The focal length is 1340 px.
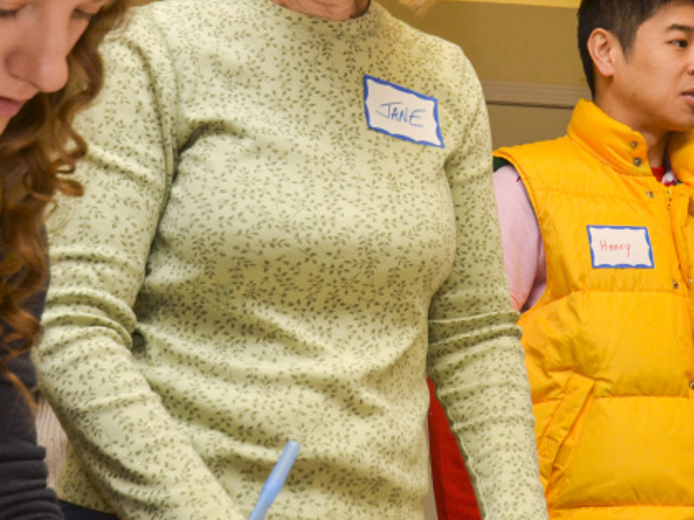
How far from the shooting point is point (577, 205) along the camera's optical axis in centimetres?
193

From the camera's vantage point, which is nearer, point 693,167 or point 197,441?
point 197,441

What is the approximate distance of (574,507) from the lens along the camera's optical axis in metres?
1.79

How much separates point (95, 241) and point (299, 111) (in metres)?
0.24

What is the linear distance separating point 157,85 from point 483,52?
3.83m

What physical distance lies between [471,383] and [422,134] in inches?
9.8

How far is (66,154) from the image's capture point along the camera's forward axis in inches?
38.4

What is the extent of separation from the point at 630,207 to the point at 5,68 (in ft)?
4.27

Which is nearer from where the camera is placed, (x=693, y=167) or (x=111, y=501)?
(x=111, y=501)

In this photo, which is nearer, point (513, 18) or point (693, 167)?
point (693, 167)

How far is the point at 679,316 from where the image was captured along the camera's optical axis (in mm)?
1868

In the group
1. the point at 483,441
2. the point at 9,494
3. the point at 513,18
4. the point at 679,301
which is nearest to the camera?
the point at 9,494

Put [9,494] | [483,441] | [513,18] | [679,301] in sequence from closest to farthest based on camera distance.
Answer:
[9,494] → [483,441] → [679,301] → [513,18]

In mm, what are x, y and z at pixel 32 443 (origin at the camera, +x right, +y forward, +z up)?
(-243, 1056, -141)

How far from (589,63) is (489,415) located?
1.10 m

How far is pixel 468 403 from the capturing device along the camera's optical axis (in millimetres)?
1320

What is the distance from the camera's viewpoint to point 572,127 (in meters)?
2.13

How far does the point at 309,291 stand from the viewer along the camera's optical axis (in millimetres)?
1162

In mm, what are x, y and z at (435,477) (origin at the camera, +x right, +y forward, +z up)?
(112, 1700, -273)

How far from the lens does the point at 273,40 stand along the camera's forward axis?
1.26 m

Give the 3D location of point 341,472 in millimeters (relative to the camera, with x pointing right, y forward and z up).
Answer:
(-4, 1137, -178)

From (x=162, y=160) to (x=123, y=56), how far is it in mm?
104

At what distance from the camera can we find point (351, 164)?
1.22m
